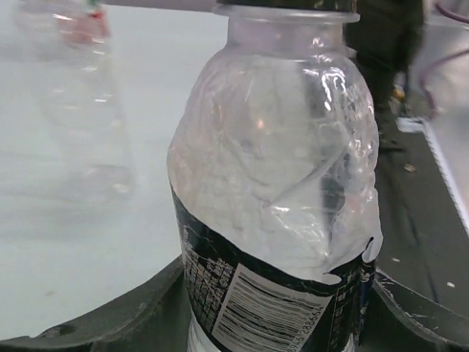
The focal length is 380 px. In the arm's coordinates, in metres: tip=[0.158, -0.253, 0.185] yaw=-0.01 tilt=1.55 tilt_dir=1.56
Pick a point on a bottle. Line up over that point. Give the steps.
Bottle: pixel (275, 176)
Spot straight below the gripper: (273, 260)
Gap right in the image ~ -0.004 m
Gap up in the image ~ -0.020 m (as if seen from straight overhead; perspective puts the point's pixel above the landing spot)
Image right, in the arm's axes = (cos(yaw), sin(yaw)) = (cos(-0.01), sin(-0.01)) = (1.000, -0.010)
Image up, in the arm's axes = (-sin(yaw), cos(yaw)) = (0.010, 1.000)
Move = gap right * image right + gap up * image up = -0.004 * (1.000, -0.010) + (-0.020) * (0.010, 1.000) = (-0.004, -0.020) m
Goal = tip + move = (0.158, -0.253) + (-0.004, -0.020) = (0.154, -0.273) m
Distance to move = sqrt((-0.004)**2 + (-0.020)**2) = 0.02040 m
Lined up already (within 0.02 m)? 0.02040 >= 0.02, so no
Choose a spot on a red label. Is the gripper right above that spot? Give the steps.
Red label: pixel (68, 25)
Spot straight below the gripper: (273, 260)
Gap right in the image ~ -0.143 m
Gap up in the image ~ 0.182 m
Image right, in the arm's axes = (cos(yaw), sin(yaw)) = (cos(-0.01), sin(-0.01)) = (1.000, -0.010)
Image up, in the arm's axes = (-sin(yaw), cos(yaw)) = (0.010, 1.000)
Move = gap right * image right + gap up * image up = -0.143 * (1.000, -0.010) + 0.182 * (0.010, 1.000) = (-0.141, 0.183) m
Goal = tip + move = (0.158, -0.253) + (-0.141, 0.183) = (0.017, -0.070) m
Distance to move = sqrt((-0.141)**2 + 0.183**2) = 0.231 m
Lined up (within 0.02 m)? 0.231 >= 0.02, so no
